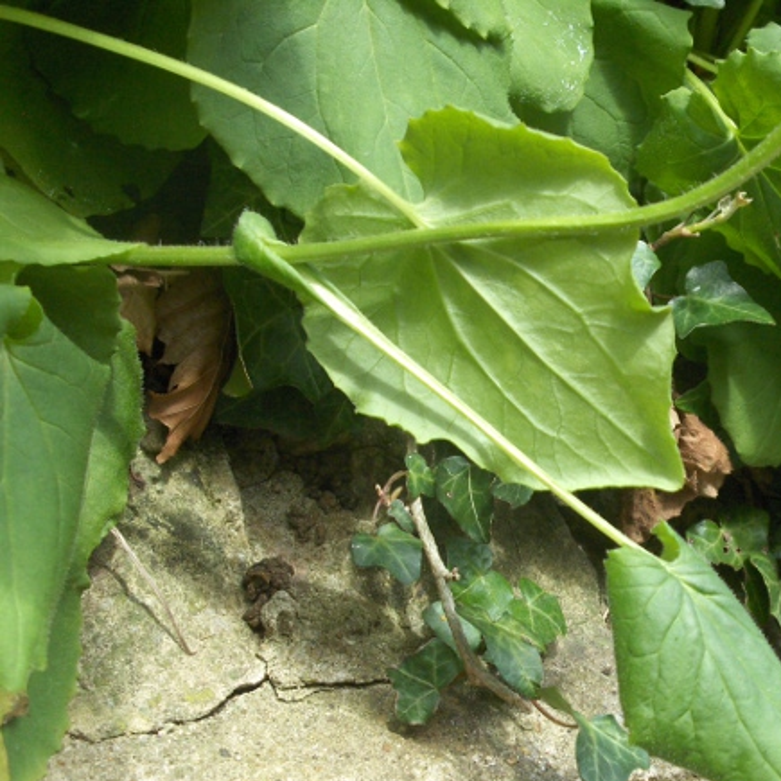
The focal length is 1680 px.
<question>Give me the range from the camera to the ivy stem at (453, 618).
[A] 116 mm
[B] 1132 mm
[C] 248 mm
[D] 530 mm</question>
<answer>[D] 530 mm</answer>
<question>If I'm looking through this camera, how far away is the large green leaf at (505, 311)?
[A] 703 mm
[B] 483 mm
[C] 332 mm</question>
<answer>[B] 483 mm</answer>
<question>Which of these two is further from the camera: the point at (210, 679), the point at (706, 343)?
[A] the point at (210, 679)
[B] the point at (706, 343)</question>
<answer>[B] the point at (706, 343)</answer>
<question>Camera distance of the dead leaf fragment at (193, 356)?
[A] 207 mm
[B] 127 mm
[C] 553 mm
[D] 338 mm</question>
<answer>[C] 553 mm</answer>
